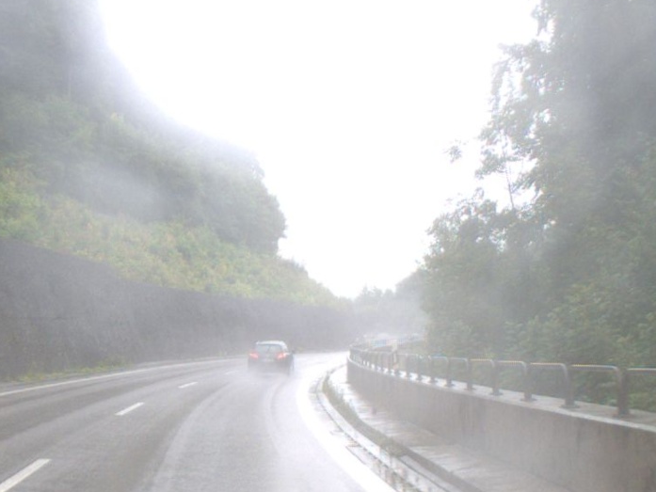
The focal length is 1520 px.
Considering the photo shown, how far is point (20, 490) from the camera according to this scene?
51.0 ft

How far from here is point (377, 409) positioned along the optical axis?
30.4 m

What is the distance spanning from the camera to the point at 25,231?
215ft

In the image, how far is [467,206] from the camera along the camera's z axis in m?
44.2

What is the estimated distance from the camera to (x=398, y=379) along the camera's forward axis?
2991 centimetres

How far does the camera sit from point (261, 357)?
62.2m

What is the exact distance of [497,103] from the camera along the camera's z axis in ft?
145

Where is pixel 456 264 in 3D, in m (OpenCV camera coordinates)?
(4.21, 0.62, 50.97)

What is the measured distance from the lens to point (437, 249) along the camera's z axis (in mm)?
50502

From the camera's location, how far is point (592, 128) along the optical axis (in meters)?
46.8
